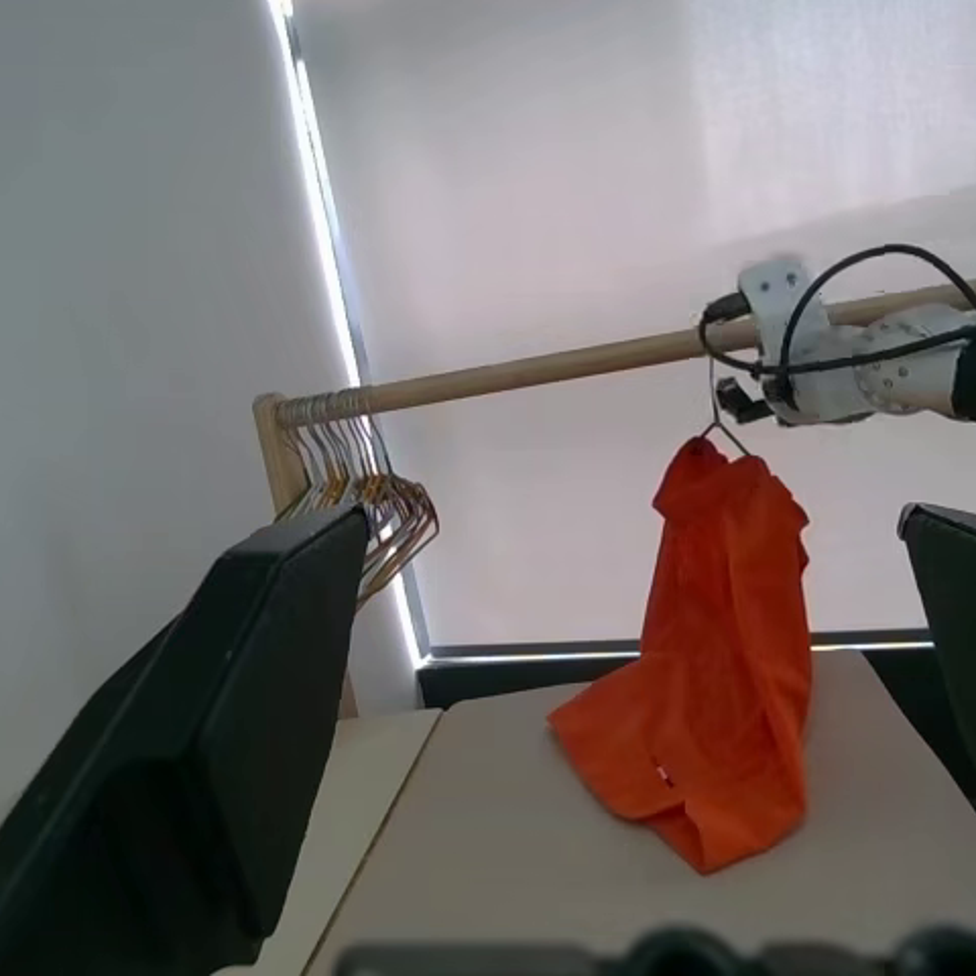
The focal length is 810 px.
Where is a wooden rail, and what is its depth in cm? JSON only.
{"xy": [582, 364], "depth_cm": 77.8}
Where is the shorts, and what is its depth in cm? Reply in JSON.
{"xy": [706, 674], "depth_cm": 66.2}
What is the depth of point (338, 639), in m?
0.094
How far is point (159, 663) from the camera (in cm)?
6.7
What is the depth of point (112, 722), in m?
0.063
